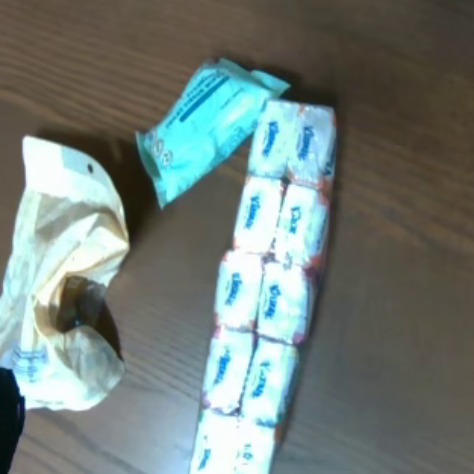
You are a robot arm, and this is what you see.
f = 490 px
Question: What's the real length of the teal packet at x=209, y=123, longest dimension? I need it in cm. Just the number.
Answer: 11.3

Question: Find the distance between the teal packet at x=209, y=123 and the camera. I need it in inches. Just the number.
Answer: 14.6

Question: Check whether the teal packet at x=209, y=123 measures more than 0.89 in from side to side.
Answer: yes

